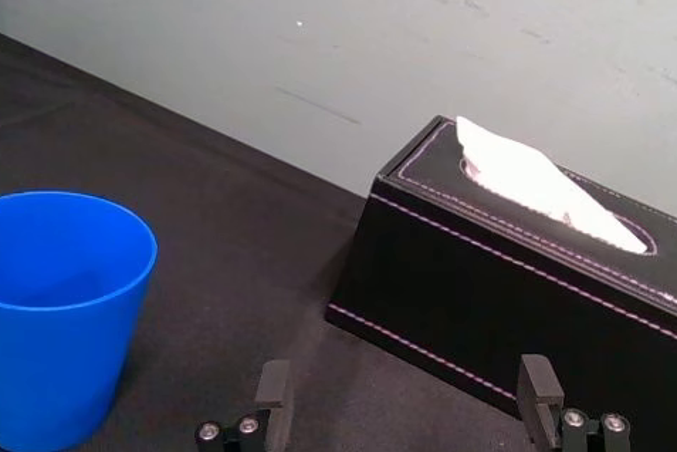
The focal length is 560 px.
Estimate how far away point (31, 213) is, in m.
0.205
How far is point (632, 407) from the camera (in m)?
0.266
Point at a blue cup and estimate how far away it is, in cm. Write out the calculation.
Position in the image: (44, 270)
Edge pixels: (28, 192), (96, 427)
Apparent span = √((96 − 28)² + (427 − 192)²) = 245 px
Actual span ≈ 9.2 cm
Depth = focal length × actual span / apparent span = 560 × 9.2 / 245 = 21.0 cm
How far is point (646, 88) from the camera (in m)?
0.581
